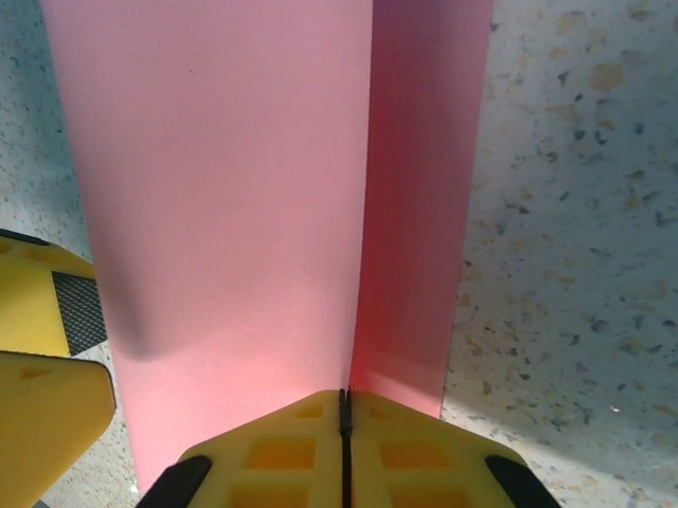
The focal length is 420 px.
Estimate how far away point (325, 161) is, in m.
0.09
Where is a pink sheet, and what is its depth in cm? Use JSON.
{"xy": [215, 111], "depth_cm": 10.2}
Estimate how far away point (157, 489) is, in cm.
5.6
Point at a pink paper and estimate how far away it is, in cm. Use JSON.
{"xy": [429, 44], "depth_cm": 7.6}
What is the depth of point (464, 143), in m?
0.08
